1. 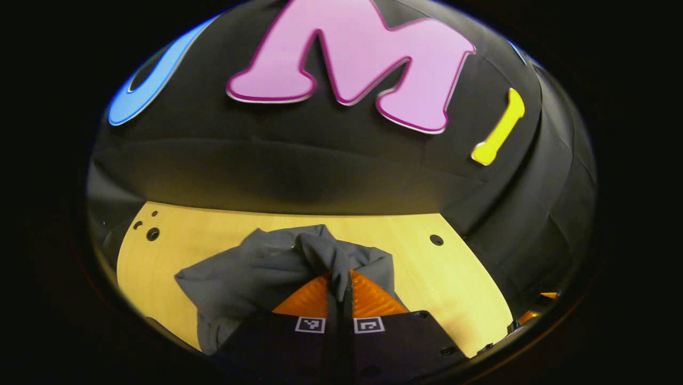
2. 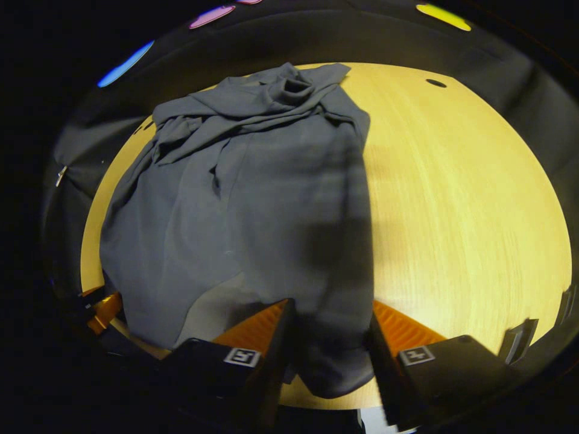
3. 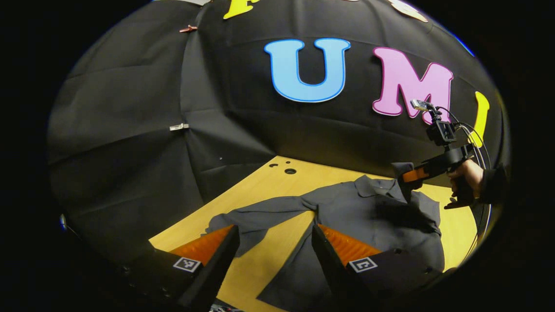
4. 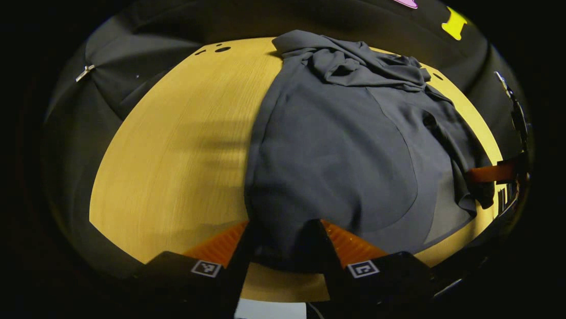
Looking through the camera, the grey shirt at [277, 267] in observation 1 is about thirty centimetres away.
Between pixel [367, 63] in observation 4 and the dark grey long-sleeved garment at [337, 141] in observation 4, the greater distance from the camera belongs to pixel [367, 63] in observation 4.
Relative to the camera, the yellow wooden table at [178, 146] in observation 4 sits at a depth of nineteen centimetres.
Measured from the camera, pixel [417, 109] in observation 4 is twenty centimetres away.
